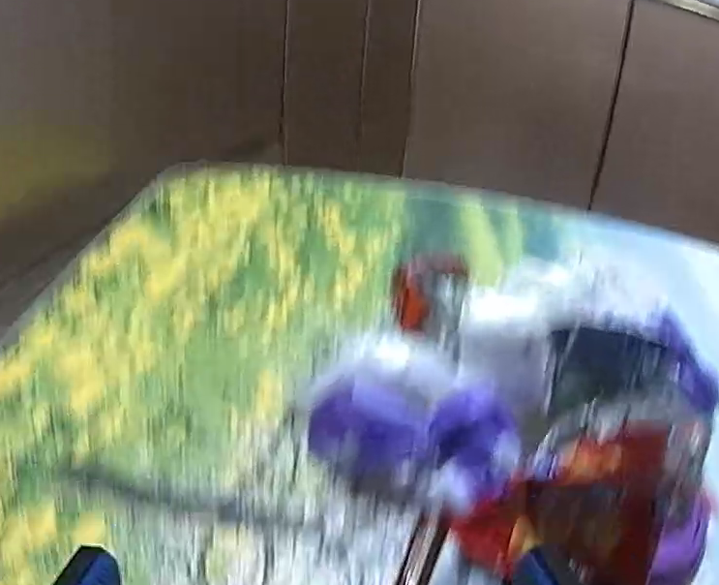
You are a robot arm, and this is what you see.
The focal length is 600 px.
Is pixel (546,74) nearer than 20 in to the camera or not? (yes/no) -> No
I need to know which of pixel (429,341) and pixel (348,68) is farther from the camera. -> pixel (348,68)
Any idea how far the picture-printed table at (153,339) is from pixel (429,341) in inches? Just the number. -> 6.4
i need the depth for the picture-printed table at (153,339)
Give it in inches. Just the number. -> 13.3
